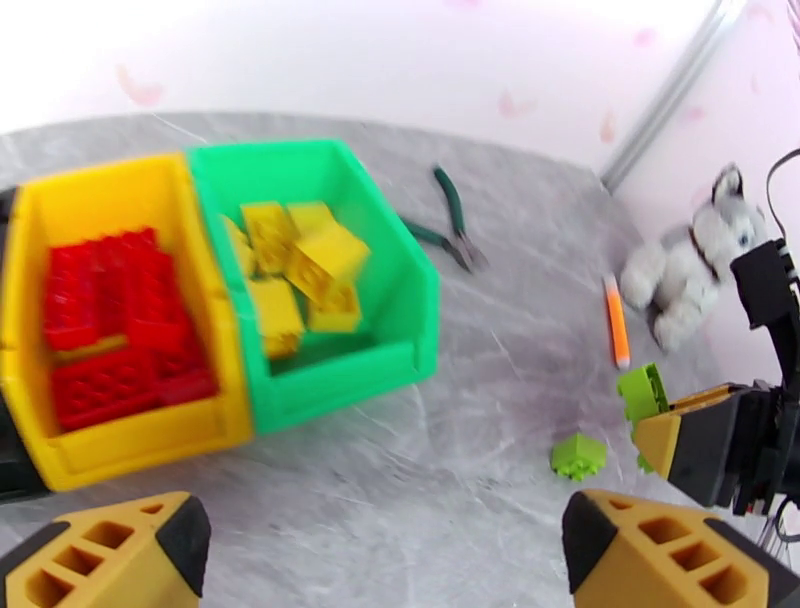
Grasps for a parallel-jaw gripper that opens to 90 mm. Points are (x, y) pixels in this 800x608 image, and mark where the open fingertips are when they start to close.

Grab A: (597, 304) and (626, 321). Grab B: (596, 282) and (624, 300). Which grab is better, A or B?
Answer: A

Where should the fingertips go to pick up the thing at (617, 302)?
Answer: [[599, 316], [627, 330]]

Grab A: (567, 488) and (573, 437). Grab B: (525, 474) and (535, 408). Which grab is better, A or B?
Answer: A

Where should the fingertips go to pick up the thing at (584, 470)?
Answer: [[563, 429], [574, 496]]

